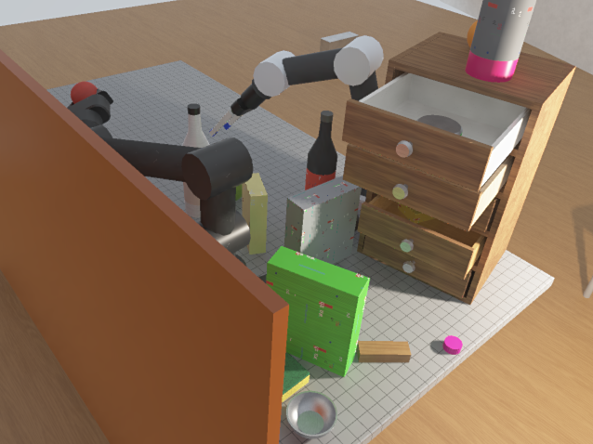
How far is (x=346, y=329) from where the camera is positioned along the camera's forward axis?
966 mm

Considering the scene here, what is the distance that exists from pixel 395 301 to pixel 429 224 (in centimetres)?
20.4

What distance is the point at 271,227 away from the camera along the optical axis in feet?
4.625

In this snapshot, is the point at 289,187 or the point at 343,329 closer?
the point at 343,329

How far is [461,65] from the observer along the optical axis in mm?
1057

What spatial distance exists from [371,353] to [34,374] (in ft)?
4.304

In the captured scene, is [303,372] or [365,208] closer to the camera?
[303,372]

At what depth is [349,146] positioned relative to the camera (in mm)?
1000

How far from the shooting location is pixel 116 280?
0.912 m

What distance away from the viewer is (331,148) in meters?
1.323

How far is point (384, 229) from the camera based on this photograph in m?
1.185

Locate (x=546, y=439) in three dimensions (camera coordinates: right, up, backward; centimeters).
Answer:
(81.3, -70.7, -174.6)

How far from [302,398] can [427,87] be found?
26.03 inches

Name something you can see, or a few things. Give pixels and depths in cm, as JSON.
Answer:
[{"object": "box", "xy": [319, 307], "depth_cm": 96.8}, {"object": "bowl", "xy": [311, 414], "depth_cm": 96.7}, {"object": "cap", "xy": [453, 345], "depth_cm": 110.1}, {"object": "block", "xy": [383, 351], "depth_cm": 106.6}]

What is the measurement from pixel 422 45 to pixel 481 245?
0.444 meters

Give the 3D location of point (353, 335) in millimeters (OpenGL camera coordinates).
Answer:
(105, -209, -988)

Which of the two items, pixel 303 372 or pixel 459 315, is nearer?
pixel 303 372

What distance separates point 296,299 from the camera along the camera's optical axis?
98.3 centimetres
